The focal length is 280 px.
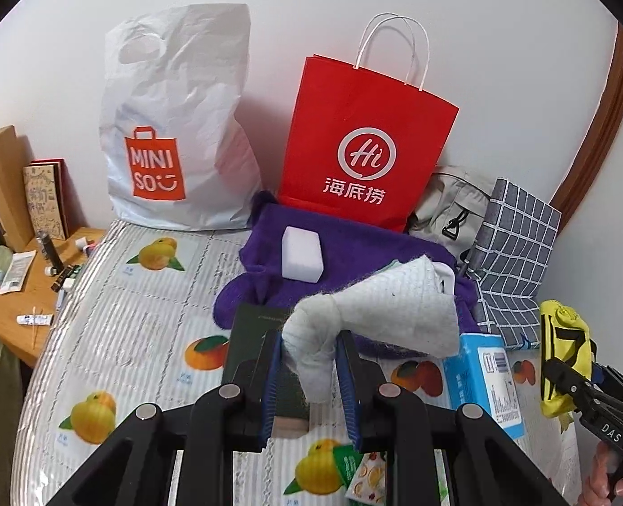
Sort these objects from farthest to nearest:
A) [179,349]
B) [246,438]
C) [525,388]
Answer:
[525,388]
[179,349]
[246,438]

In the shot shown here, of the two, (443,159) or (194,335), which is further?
(443,159)

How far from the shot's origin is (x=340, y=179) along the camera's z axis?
402 mm

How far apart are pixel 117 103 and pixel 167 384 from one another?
0.320 meters

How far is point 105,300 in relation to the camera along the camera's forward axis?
0.277 meters

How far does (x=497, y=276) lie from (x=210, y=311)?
1.613ft

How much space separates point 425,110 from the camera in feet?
1.060

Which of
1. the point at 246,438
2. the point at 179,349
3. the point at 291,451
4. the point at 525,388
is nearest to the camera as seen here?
the point at 246,438

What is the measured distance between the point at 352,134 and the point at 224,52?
0.201 metres

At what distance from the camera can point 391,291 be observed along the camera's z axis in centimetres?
12.0

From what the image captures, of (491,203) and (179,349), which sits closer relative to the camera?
(179,349)

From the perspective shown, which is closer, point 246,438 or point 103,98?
point 246,438

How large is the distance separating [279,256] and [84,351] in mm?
294

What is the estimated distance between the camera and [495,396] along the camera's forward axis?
0.246 meters

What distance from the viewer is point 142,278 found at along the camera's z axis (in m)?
0.316

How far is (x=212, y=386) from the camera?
0.250 metres

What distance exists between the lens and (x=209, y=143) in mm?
276

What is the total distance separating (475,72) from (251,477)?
0.680 meters

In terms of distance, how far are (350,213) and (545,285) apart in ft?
2.067

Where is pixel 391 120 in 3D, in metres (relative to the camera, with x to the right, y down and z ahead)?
(0.108, -0.182, 0.336)

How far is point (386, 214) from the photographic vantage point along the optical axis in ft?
1.457

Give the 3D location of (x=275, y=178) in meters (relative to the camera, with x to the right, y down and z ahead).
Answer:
(-0.068, -0.141, 0.504)

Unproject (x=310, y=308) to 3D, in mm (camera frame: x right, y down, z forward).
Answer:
(0, 23, 115)
